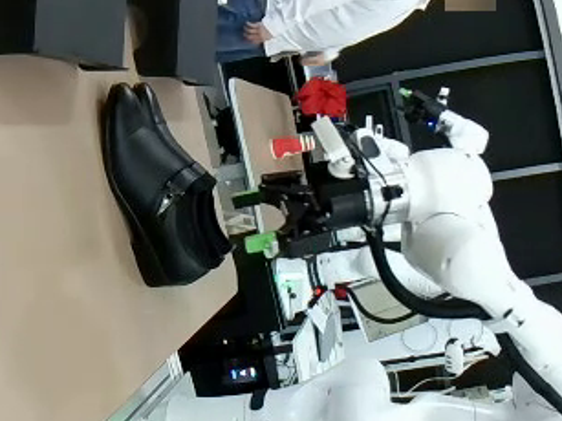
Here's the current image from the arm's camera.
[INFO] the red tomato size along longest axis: not found
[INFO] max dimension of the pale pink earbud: not visible
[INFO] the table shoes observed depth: 31.6 inches
